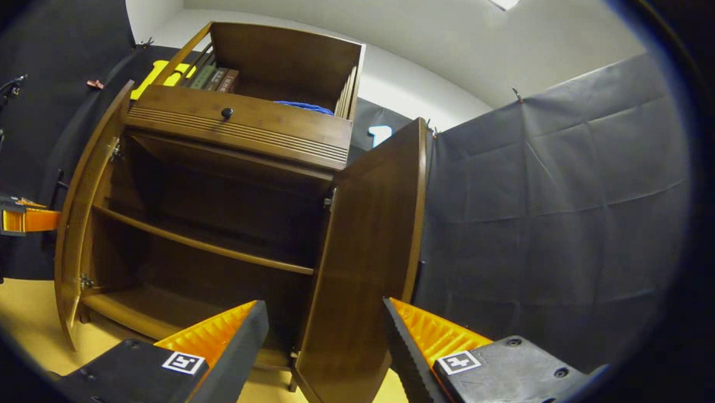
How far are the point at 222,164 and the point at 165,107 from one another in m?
0.227

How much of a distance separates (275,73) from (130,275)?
1.011 m

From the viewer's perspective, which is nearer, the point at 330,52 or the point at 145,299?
the point at 145,299

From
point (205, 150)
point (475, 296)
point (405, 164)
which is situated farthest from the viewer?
point (475, 296)

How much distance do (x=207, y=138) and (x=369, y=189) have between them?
366 millimetres

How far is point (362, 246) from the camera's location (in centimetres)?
32.4

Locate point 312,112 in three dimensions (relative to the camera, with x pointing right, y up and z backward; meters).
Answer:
(-0.101, 0.239, -0.540)

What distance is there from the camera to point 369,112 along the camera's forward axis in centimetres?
132.7

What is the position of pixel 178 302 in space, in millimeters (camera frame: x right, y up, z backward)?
(-544, -375, -567)

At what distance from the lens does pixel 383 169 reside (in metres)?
0.327

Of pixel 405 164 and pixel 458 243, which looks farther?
pixel 458 243

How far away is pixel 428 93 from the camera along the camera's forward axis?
2.131m

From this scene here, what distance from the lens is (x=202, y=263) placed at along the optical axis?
66.8 centimetres

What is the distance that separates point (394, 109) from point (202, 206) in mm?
1295

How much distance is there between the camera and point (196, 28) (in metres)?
1.288

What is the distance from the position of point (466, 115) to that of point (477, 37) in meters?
0.947

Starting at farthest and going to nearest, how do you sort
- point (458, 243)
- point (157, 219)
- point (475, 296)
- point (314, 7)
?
point (314, 7) > point (458, 243) > point (475, 296) > point (157, 219)

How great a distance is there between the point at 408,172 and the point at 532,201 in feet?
2.534

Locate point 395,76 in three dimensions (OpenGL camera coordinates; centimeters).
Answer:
(39.1, 130.8, -203.0)

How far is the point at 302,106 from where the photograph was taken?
615 mm

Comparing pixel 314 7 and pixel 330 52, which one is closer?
pixel 330 52

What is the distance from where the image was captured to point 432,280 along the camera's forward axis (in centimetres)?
108.2

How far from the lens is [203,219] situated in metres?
0.687
